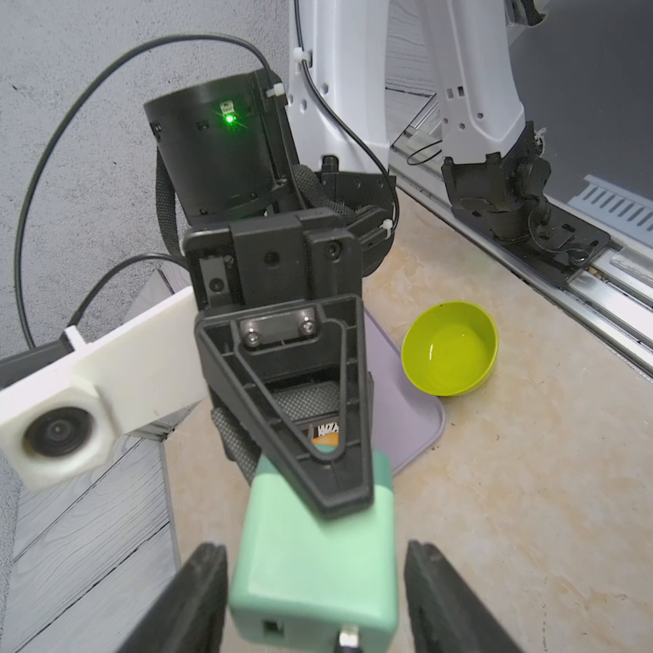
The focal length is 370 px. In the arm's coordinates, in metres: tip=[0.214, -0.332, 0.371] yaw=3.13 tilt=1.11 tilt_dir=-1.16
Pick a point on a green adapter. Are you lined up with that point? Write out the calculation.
Green adapter: pixel (311, 582)
Spot straight below the gripper: (305, 554)
Gap right in the image ≈ 0.007 m
Gap up in the image ≈ -0.006 m
Image right, in the arm's axes = (cos(yaw), sin(yaw)) = (cos(3.13), sin(3.13)) = (-1.000, 0.012)
Image up, in the arm's axes = (-sin(yaw), cos(yaw)) = (-0.012, -1.000)
Move = gap right × image right + gap up × image up = 0.007 × (-1.000, 0.012) + (-0.006) × (-0.012, -1.000) = (-0.007, 0.006) m
Target = tip + move = (0.214, -0.332) + (-0.007, 0.006) = (0.207, -0.326) m
Distance to move = √((-0.007)² + 0.006²) = 0.009 m
Lined up (within 0.02 m)? 0.009 < 0.02, so yes
